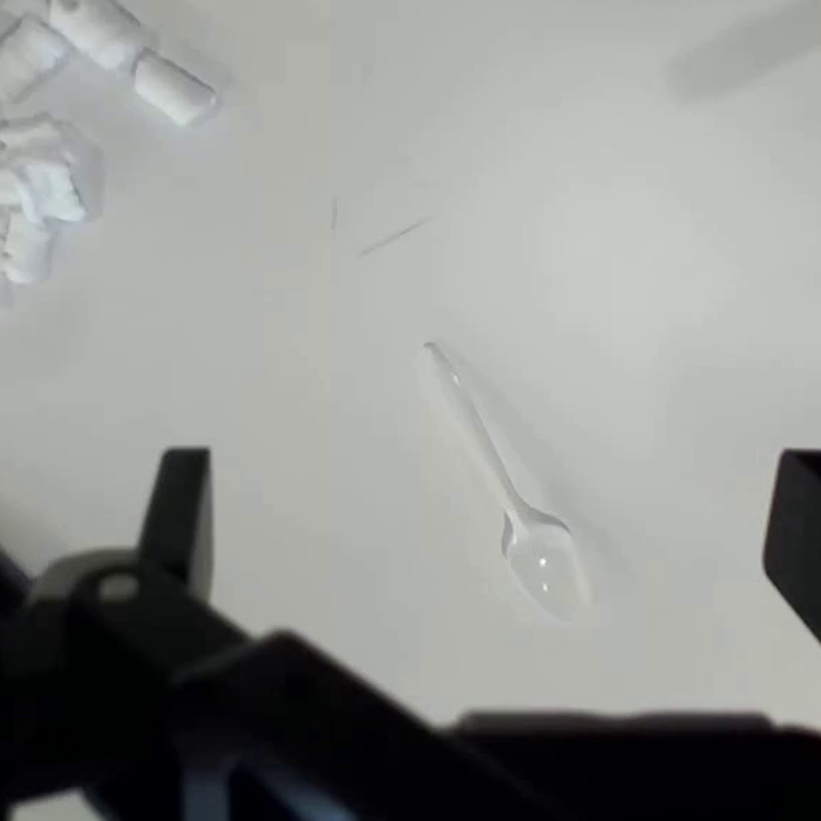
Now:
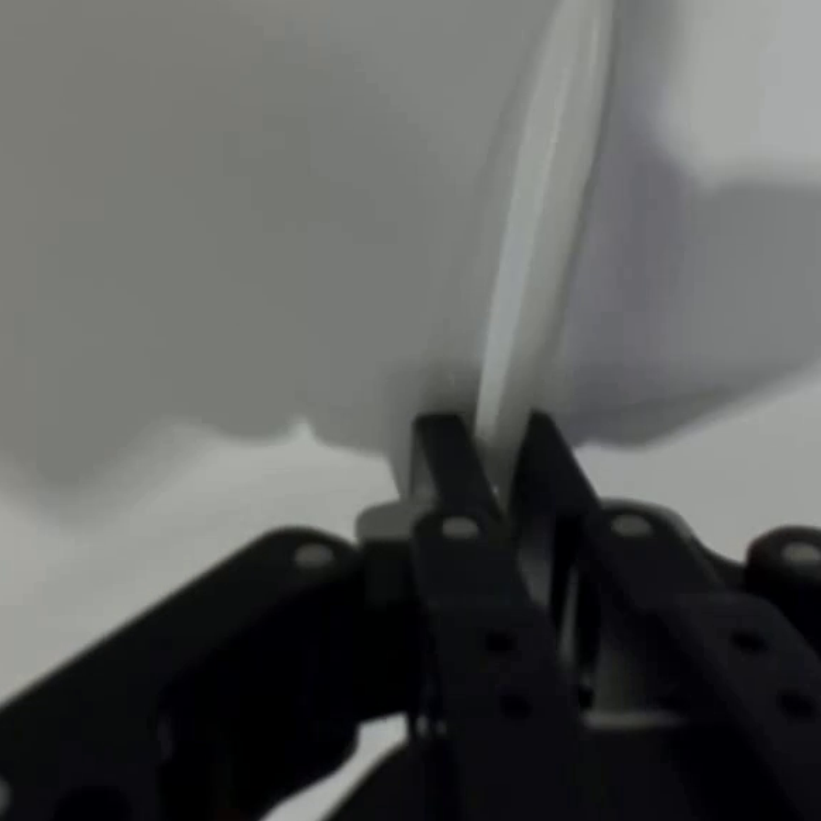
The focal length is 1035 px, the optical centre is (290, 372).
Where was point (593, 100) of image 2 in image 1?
[489, 400]
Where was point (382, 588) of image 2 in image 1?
on the gripper
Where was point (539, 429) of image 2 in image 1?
on the gripper
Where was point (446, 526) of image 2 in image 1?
on the gripper
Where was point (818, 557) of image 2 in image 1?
on the gripper
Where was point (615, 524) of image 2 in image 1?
on the gripper
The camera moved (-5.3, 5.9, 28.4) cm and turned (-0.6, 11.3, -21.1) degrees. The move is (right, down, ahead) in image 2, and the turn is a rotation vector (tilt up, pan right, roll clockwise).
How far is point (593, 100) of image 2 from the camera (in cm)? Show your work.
In image 1: (489, 400)
Lens distortion: small
With the camera's turn undone = (489, 400) rotated by (0.6, -11.3, 21.1) degrees = (266, 421)
Shift in x = 266 − 593 = -327 px
Pixels from centre = 266 − 290 = -24 px
Depth = (focal length × move right − pixels from centre × move ahead) / shift = (1035 × (-5.3) − (-24) × 28.4) / (-327) = (-5485.5 − (-681.6)) / (-327) = -4803.9 / (-327) = 14.7 cm
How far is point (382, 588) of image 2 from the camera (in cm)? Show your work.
In image 1: it moves with the camera, so can't triangulate
Depth ≈ 12.4 cm
